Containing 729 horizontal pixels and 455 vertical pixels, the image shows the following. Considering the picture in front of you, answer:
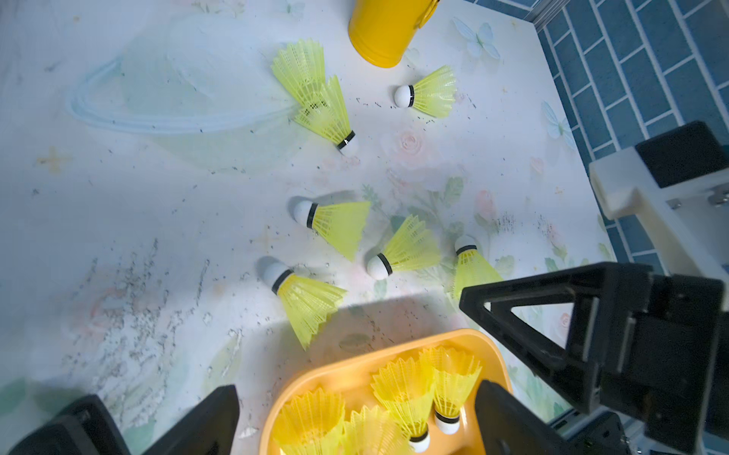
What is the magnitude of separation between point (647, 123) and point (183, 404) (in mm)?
798

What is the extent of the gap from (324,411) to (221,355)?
105 mm

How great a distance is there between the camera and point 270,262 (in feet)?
0.872

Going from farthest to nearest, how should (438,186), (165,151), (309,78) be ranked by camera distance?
1. (438,186)
2. (309,78)
3. (165,151)

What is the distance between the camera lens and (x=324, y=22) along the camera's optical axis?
0.358m

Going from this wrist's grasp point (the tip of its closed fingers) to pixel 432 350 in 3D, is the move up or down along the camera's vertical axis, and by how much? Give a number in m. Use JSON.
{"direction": "down", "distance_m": 0.056}

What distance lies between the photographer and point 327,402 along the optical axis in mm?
225

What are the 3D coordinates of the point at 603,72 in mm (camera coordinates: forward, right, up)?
(511, 494, 317)

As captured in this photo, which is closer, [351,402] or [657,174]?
[657,174]

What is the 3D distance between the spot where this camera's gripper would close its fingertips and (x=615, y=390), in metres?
0.107

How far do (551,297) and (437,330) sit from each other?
210 mm

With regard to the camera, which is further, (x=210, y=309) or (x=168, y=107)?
(x=168, y=107)

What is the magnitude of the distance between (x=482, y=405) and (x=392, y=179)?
28.8 cm

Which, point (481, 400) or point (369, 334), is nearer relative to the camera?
point (481, 400)

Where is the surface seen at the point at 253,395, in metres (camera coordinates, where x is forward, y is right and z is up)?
(0.236, -0.096, -0.133)

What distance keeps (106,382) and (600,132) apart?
2.735 ft

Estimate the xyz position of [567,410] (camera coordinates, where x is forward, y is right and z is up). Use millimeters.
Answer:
(374, 311, -233)

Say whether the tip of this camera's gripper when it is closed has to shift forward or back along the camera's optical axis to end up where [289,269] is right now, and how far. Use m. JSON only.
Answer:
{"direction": "forward", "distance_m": 0.151}

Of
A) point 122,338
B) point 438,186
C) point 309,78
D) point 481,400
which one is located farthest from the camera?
point 438,186

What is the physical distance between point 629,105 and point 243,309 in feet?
2.416

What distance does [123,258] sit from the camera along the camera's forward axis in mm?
221

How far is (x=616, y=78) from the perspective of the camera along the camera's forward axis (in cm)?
49.6

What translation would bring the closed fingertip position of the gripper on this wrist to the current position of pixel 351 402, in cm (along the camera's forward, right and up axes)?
(16.8, -0.6, -10.5)

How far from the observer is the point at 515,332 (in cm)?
13.5

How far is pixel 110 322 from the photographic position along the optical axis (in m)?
0.210

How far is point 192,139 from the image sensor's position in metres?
0.262

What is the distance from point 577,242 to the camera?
1.546 ft
